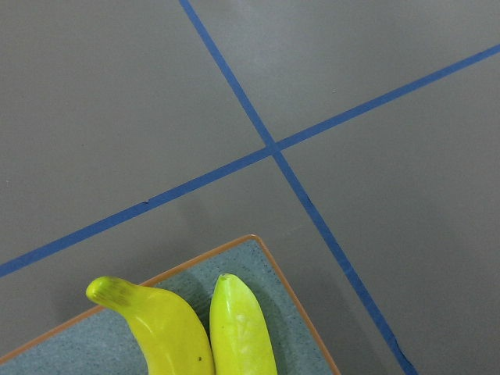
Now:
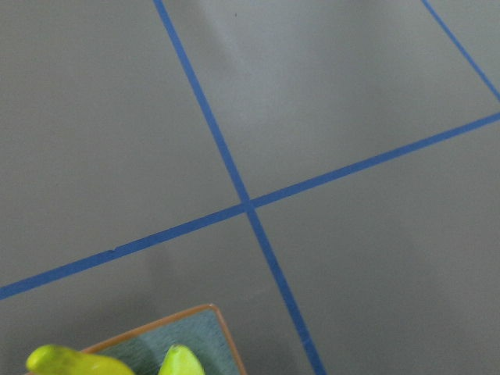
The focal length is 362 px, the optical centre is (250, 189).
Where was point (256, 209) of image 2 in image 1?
[282, 151]
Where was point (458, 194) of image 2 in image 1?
[484, 118]
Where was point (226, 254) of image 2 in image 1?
[258, 196]
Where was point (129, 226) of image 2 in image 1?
[159, 178]
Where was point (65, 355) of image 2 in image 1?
[121, 285]
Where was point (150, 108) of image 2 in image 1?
[163, 64]
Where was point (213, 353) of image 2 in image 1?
[261, 280]
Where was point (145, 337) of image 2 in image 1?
[193, 271]
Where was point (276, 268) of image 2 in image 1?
[309, 205]
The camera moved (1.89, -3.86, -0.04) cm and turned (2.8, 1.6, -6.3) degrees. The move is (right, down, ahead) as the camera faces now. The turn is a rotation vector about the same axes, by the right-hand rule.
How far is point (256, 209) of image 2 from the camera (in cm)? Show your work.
Match in image 1: (282, 151)
Lens distortion: small
Without the rotation = (282, 151) rotated by (-2.8, -1.6, 6.3) degrees = (275, 172)
Parallax in y = 172 - 209 = -37 px
Pixels from centre = 172 - 189 = -17 px
Depth = (focal length × move down - pixels from centre × move ahead) / parallax = (362 × (-3.86) - (-17) × (-0.04)) / (-37) = (-1397.32 - 0.68) / (-37) = -1398 / (-37) = 37.8 cm
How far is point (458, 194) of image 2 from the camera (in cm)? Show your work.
Match in image 1: (484, 118)
Lens distortion: small
Without the rotation = (484, 118) rotated by (-2.8, -1.6, 6.3) degrees = (474, 162)
Parallax in y = 162 - 194 = -32 px
Pixels from centre = 162 - 189 = -27 px
Depth = (focal length × move down - pixels from centre × move ahead) / parallax = (362 × (-3.86) - (-27) × (-0.04)) / (-32) = (-1397.32 - 1.08) / (-32) = -1398.4 / (-32) = 43.7 cm
